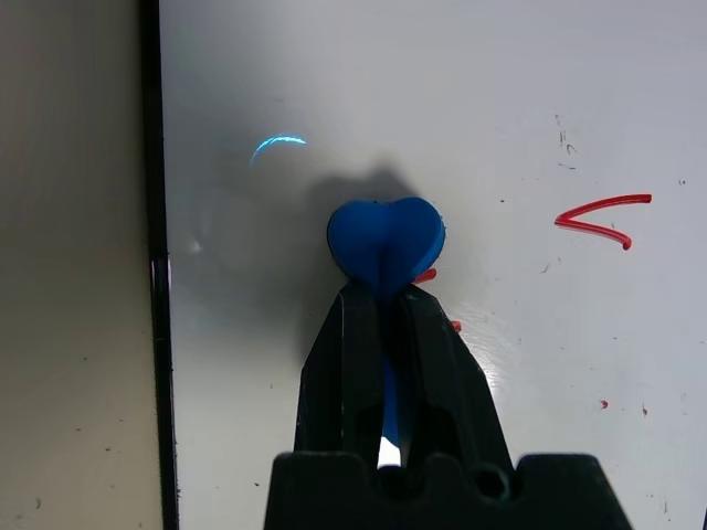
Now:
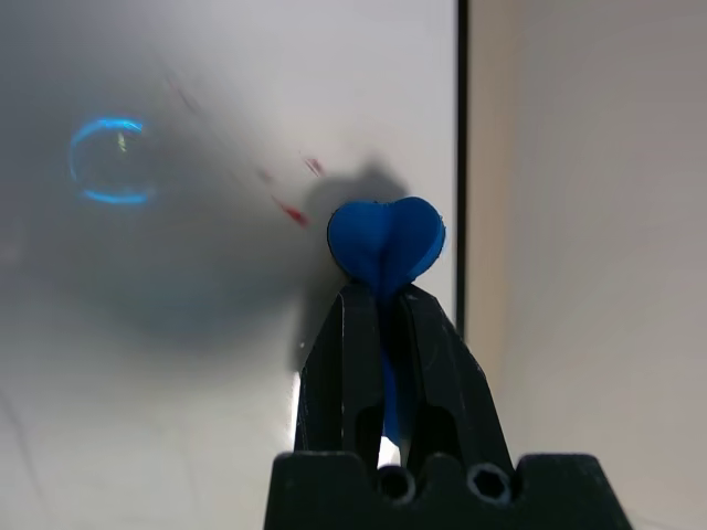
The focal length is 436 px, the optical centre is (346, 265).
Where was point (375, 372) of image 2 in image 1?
on the gripper
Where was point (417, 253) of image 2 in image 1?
on the gripper
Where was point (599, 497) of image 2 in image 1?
on the gripper
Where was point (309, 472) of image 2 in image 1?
on the gripper
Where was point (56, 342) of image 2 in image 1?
hidden
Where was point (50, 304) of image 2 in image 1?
hidden
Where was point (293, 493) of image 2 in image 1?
on the gripper
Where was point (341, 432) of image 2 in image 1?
on the gripper
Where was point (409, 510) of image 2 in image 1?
on the gripper
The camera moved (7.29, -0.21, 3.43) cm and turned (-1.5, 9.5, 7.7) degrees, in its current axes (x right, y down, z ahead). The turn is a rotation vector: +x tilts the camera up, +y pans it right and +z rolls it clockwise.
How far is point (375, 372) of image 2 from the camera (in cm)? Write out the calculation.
Match in image 1: it moves with the camera, so can't triangulate
Depth ≈ 8.5 cm
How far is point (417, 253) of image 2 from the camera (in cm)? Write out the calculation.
Match in image 1: it moves with the camera, so can't triangulate
Depth ≈ 11.8 cm
